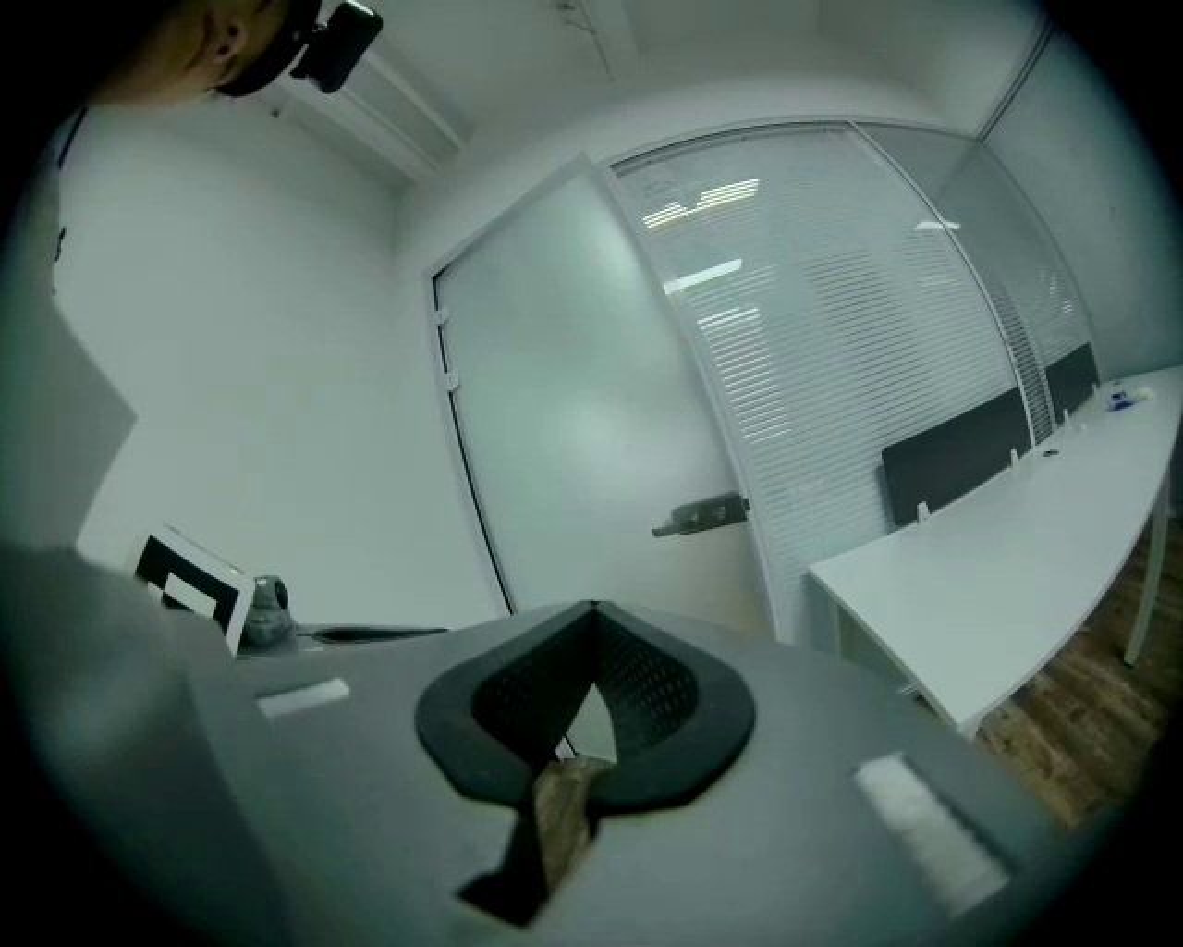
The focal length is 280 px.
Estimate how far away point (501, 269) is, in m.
0.930
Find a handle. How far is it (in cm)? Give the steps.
Location: (703, 518)
Edge pixels: (655, 527), (748, 504)
Size in the image = √((748 − 655)² + (527 − 504)²) = 96 px
Real size ≈ 26.6 cm
Distance = focal length × real size ÷ size in the image = 280 × 26.6 ÷ 96 = 77.6 cm
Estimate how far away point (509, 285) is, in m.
0.918
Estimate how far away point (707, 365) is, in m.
0.717
